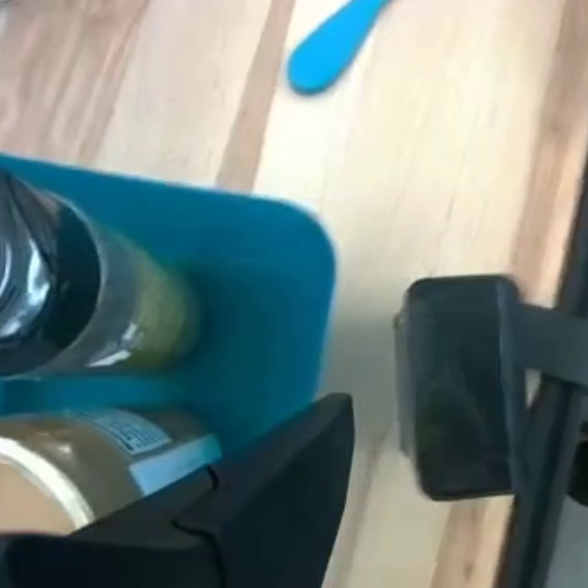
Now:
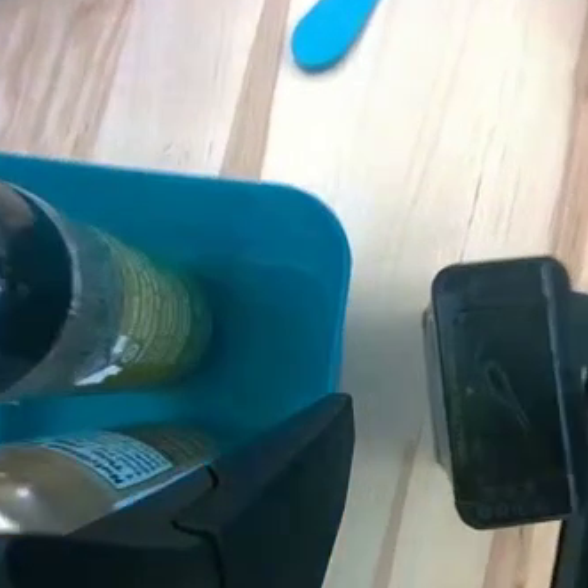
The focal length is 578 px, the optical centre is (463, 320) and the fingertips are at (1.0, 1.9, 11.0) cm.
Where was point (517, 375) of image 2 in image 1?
[473, 374]
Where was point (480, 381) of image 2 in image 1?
[443, 377]
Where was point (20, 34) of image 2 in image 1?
[34, 41]
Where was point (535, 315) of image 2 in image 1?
[490, 324]
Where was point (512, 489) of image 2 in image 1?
[465, 470]
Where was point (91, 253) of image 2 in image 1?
[113, 253]
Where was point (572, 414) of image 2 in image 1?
[517, 410]
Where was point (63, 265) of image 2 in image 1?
[94, 264]
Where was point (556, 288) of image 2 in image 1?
[508, 302]
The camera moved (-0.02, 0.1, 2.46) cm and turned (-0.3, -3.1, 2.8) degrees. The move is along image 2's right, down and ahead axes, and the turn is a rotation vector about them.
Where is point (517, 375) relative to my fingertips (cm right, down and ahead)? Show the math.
Match in image 1: (473, 374)
Lens distortion: small
Corrected for the turn = (473, 374) rotated by (0.3, 3.1, -2.8) degrees = (507, 370)
Disparity in x = 507 - 517 = -10 px
Pixels from centre = 507 - 463 = 44 px
Depth = (focal length * move right - pixels from centre * move ahead) / disparity = (578 * (-0.02) - 44 * 2.46) / (-10) = (-11.56 - 108.24) / (-10) = -119.8 / (-10) = 12.0 cm
Right of the camera = (x - centre x) * depth / focal length = (517 - 463) * 12.0 / 578 = 1.1 cm
Down from the camera = (y - centre y) * depth / focal length = (375 - 320) * 12.0 / 578 = 1.1 cm
Offset = (right, down, depth) - fingertips = (1.1, 1.1, 12.0) - (1.0, 1.9, 11.0) = (0.1, -0.8, 1.0) cm
Between the fingers? maybe
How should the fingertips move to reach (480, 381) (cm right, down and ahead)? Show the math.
Match in image 1: (443, 377)
Lens distortion: small
Corrected for the turn = (443, 377) rotated by (0.3, 3.1, -2.8) degrees = (477, 374)
Disparity in y = 374 - 381 = -7 px, too small to triangulate
Estimated depth: about 12.6 cm
Right of the camera = (x - centre x) * depth / focal length = (480 - 463) * 12.6 / 578 = 0.4 cm
Down from the camera = (y - centre y) * depth / focal length = (381 - 320) * 12.6 / 578 = 1.3 cm
Offset = (right, down, depth) - fingertips = (0.4, 1.3, 12.6) - (1.0, 1.9, 11.0) = (-0.6, -0.6, 1.6) cm
Between the fingers? no
